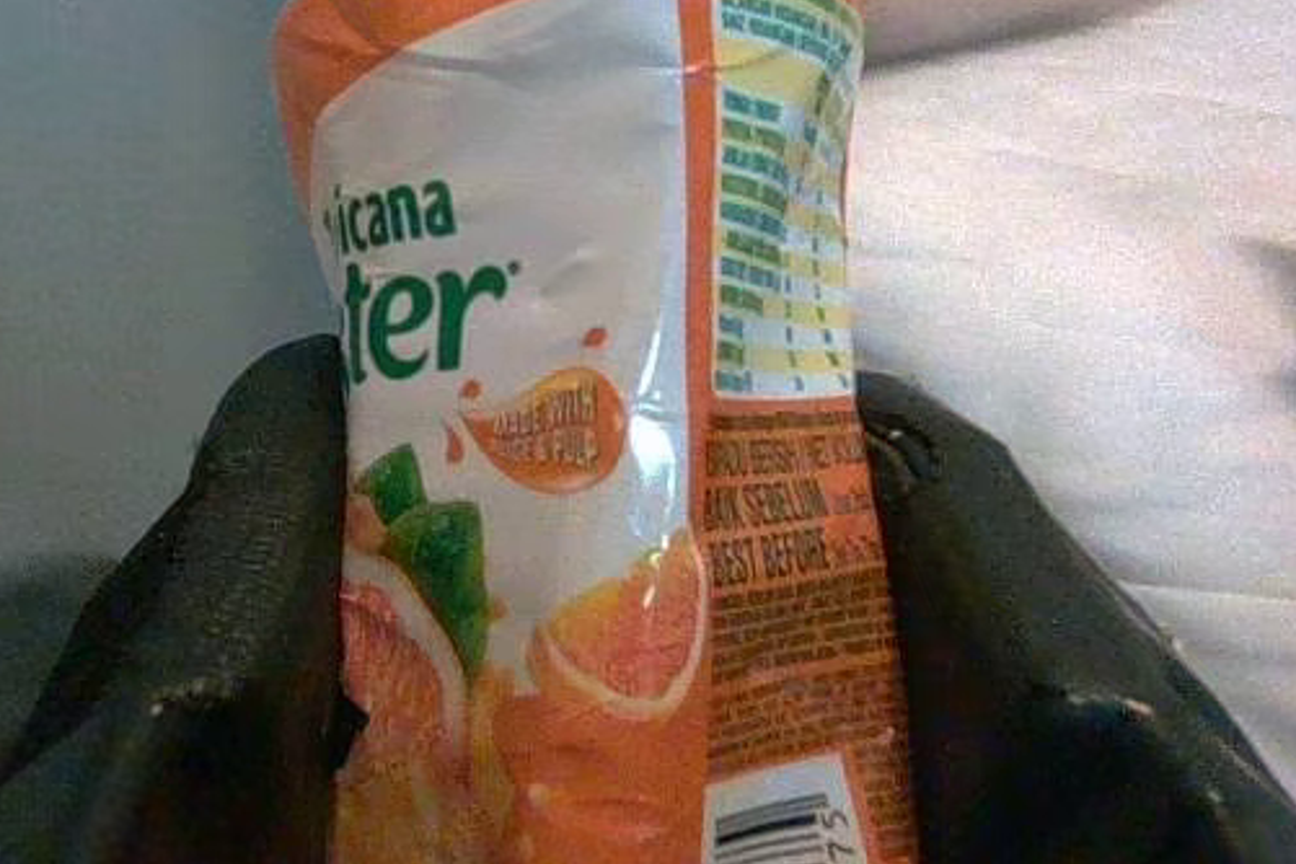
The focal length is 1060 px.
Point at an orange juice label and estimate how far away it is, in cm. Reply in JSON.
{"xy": [565, 109], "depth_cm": 7.0}
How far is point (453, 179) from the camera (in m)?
0.07
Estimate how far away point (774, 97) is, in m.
0.07
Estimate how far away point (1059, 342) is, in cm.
45.2
